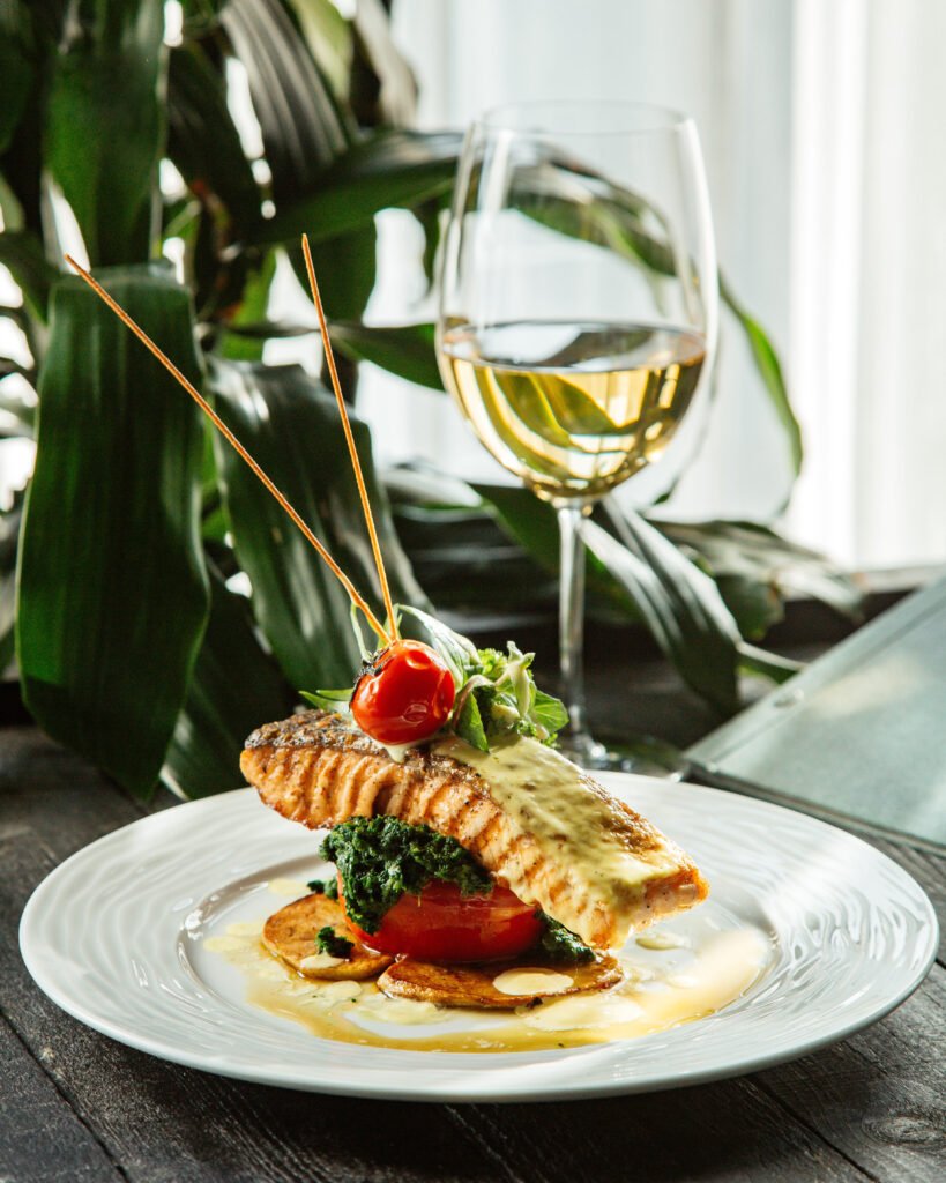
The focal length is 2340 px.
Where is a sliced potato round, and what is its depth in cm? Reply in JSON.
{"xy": [489, 975], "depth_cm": 69.1}
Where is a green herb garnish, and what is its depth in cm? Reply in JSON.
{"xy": [478, 690], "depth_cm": 71.2}
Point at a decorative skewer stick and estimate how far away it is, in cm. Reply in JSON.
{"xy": [349, 437], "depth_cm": 70.1}
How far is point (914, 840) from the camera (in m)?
0.81
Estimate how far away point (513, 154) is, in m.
0.86
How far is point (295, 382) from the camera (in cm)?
94.2
